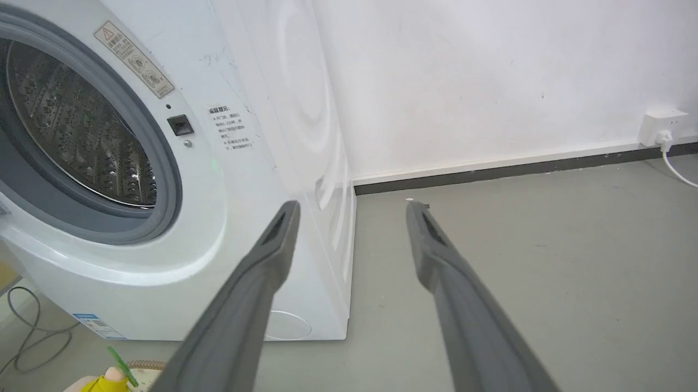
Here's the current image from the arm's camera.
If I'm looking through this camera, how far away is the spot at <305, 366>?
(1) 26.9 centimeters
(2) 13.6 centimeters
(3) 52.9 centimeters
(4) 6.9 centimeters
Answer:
(3) 52.9 centimeters
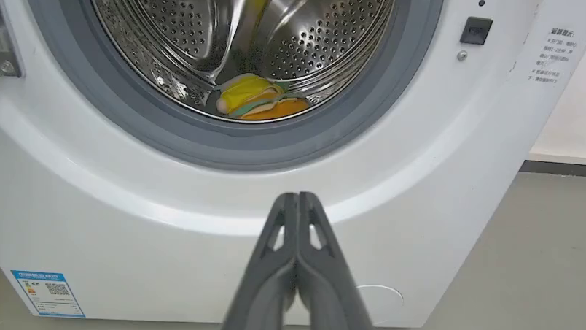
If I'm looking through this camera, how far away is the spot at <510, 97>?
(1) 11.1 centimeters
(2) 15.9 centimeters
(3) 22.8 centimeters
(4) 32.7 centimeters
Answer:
(4) 32.7 centimeters
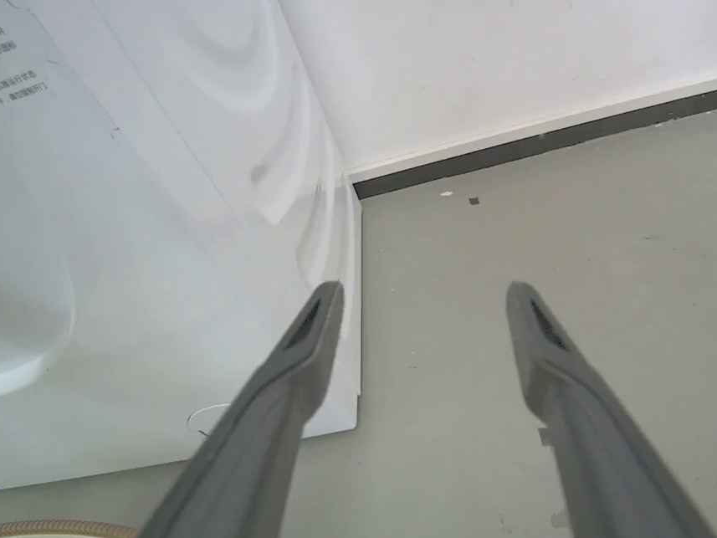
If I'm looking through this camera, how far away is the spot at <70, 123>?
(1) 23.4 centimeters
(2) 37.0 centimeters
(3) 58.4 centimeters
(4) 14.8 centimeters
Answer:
(1) 23.4 centimeters
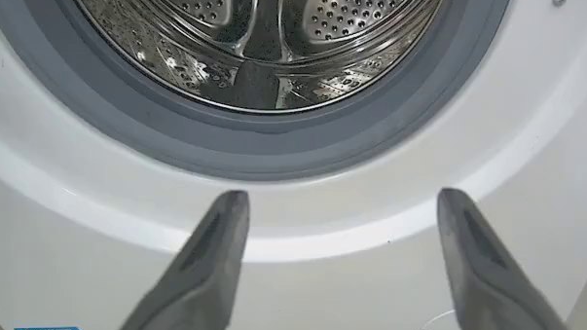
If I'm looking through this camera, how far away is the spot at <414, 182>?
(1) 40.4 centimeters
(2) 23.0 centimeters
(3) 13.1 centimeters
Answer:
(1) 40.4 centimeters
